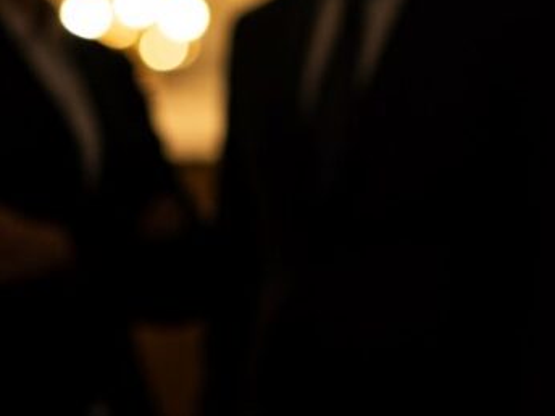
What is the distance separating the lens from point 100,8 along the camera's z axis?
18.7 meters

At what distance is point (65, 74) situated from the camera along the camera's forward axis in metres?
3.26

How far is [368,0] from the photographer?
323cm

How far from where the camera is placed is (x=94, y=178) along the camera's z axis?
3225 mm

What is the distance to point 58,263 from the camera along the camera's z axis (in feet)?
9.91

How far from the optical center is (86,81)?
327 cm

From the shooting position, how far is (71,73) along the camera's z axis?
3265 millimetres

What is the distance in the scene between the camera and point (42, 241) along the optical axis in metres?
2.99
